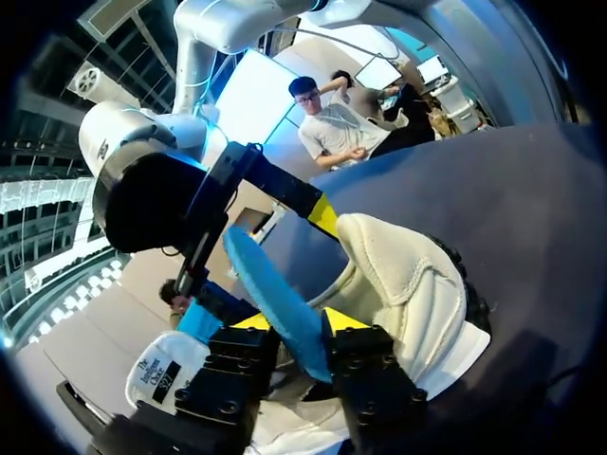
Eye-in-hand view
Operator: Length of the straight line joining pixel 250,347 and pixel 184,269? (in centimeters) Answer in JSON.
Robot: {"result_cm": 10.9}
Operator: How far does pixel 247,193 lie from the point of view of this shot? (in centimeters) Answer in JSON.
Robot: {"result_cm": 210.3}
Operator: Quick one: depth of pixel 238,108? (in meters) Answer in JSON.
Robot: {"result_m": 1.562}
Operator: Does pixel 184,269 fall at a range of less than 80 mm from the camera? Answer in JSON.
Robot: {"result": false}
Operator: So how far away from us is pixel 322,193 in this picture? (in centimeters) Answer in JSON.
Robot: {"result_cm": 12.6}
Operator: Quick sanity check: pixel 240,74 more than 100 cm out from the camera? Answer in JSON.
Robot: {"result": true}
